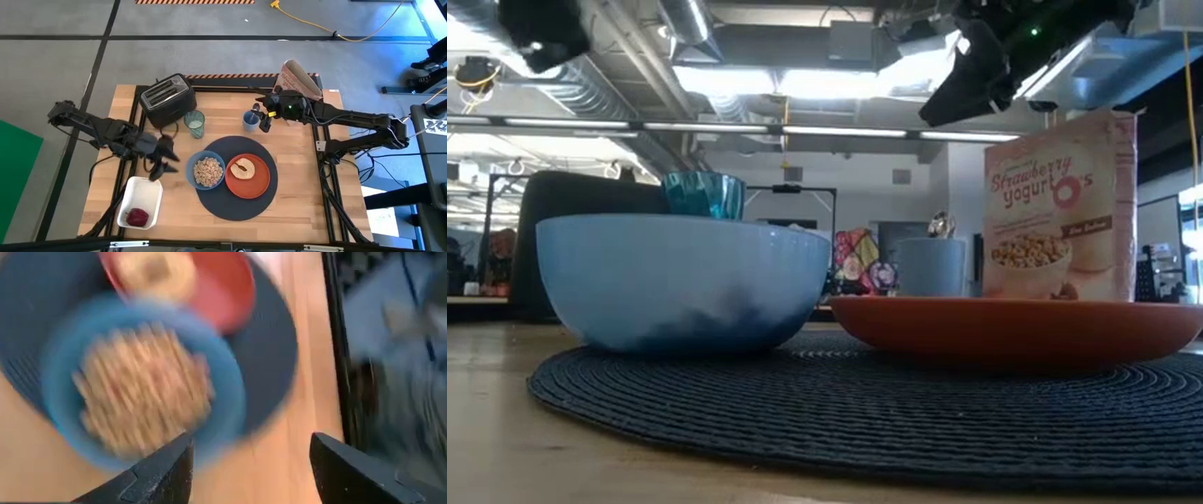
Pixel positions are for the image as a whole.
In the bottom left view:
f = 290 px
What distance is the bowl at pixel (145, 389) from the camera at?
0.279 metres.

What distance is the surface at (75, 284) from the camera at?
0.339 metres.

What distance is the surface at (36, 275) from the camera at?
0.325 metres.

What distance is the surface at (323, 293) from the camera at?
0.528 metres.

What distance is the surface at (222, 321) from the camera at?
0.378 metres.

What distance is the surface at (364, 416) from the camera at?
0.410 metres.

